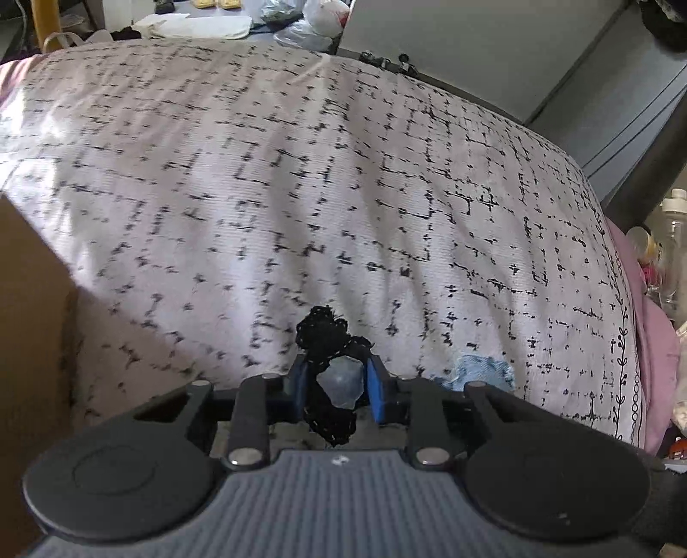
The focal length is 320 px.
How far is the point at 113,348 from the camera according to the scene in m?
0.145

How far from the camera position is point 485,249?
24.3 cm

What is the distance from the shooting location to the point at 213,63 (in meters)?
0.261

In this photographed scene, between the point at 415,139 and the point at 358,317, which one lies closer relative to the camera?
the point at 358,317

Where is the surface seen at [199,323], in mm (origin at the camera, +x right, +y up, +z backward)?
(-79, -21, -168)

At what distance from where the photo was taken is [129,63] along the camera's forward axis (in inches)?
9.34

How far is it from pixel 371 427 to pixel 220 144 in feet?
0.749

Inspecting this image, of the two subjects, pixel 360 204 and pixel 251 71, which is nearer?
pixel 360 204

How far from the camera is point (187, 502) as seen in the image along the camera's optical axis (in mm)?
43

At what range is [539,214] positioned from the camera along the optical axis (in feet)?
0.897

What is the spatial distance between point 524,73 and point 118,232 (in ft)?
4.866

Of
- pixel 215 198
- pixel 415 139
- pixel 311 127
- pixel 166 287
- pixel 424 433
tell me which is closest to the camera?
pixel 424 433

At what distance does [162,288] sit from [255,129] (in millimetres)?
151

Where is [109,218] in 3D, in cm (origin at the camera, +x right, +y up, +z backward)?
(-16.0, 4.8, -17.6)

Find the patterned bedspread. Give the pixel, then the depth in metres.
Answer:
(301, 172), 0.229 metres

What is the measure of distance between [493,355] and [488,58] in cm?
132.0

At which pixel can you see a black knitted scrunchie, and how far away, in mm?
(329,339), 142 mm

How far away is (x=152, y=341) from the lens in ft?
0.509

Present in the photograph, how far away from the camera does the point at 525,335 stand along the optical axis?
0.224 m
